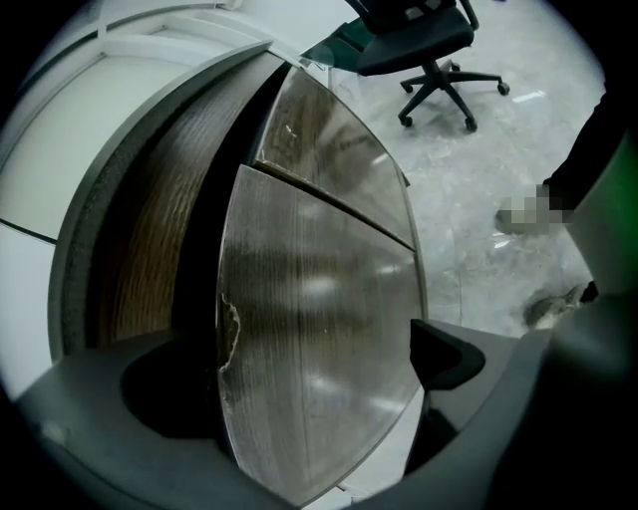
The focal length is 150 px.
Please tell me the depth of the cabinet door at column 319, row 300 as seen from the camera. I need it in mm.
139 millimeters

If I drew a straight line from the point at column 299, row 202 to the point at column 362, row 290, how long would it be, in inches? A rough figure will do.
5 inches

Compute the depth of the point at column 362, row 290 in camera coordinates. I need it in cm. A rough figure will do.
17 centimeters

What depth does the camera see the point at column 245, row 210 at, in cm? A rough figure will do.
10 centimeters

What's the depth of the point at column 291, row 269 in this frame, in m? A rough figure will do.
0.13 meters

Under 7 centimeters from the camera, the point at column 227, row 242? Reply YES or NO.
NO

